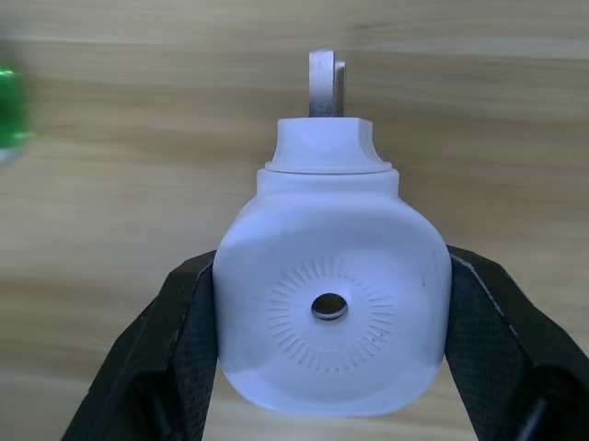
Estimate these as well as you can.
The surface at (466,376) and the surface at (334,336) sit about 3.0 cm from each other.
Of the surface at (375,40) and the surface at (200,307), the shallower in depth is the surface at (200,307).
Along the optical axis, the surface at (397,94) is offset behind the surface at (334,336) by 2.8 cm.
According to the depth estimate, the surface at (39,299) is 14.4 cm from the camera.
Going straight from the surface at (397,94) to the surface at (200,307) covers 8.7 cm.
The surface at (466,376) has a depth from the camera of 7.8 cm.
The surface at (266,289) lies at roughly 8.2 cm from the camera.
